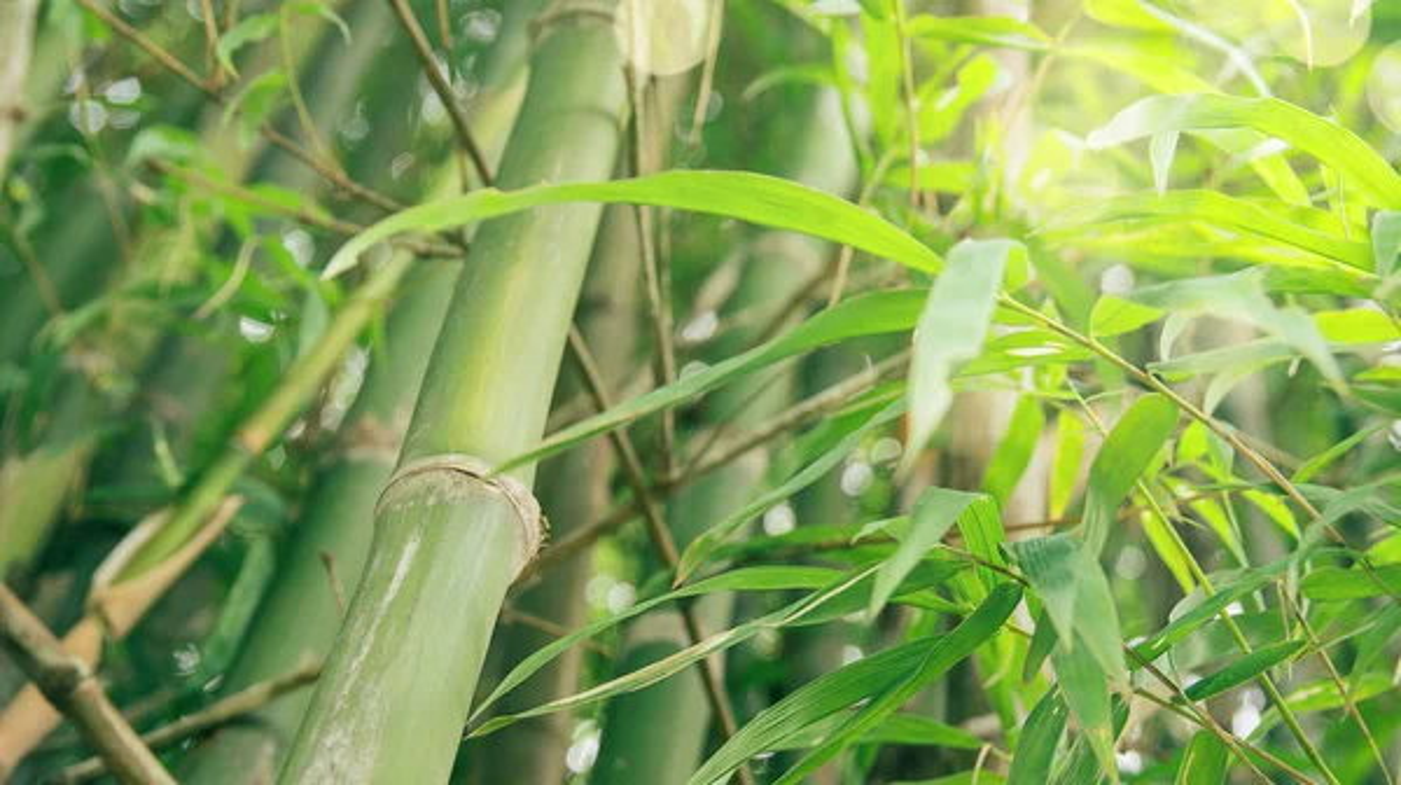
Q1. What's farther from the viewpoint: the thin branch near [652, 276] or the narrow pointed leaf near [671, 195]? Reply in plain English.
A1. The thin branch is further away.

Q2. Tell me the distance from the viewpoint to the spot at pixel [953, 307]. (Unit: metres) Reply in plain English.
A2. Somewhere near 0.605 m.

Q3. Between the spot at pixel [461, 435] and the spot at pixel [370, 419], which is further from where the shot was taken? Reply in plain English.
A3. The spot at pixel [370, 419] lies farther out.

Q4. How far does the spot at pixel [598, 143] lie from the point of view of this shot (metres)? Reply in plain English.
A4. Roughly 0.939 m.

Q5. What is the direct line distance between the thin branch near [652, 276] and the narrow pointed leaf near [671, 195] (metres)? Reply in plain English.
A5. ~0.251 m

